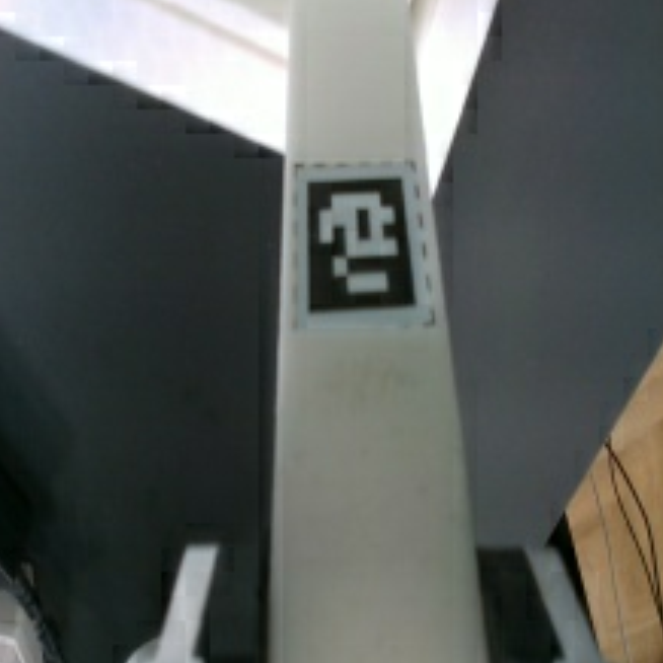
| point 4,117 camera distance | 210 millimeters. |
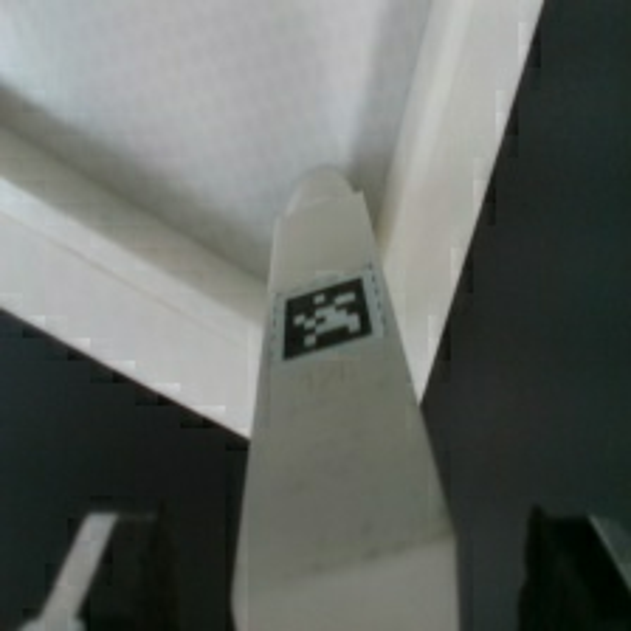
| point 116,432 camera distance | 202 millimeters. |
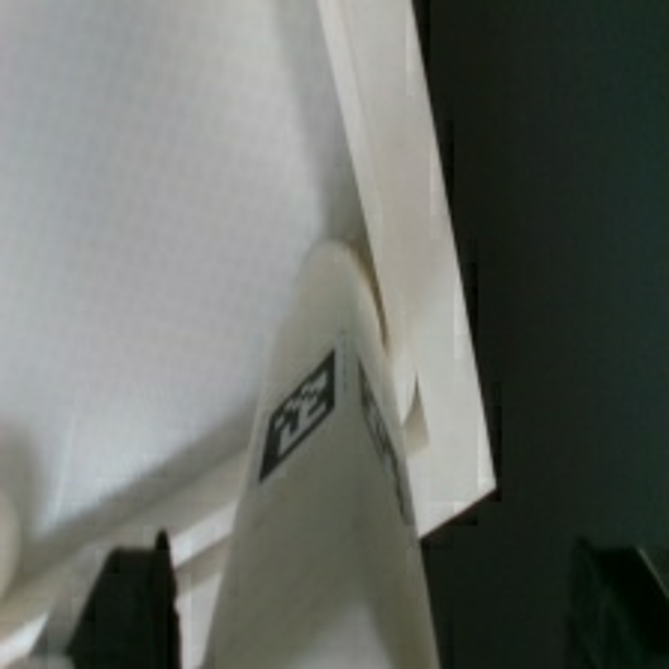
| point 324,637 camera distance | 64 millimeters. |
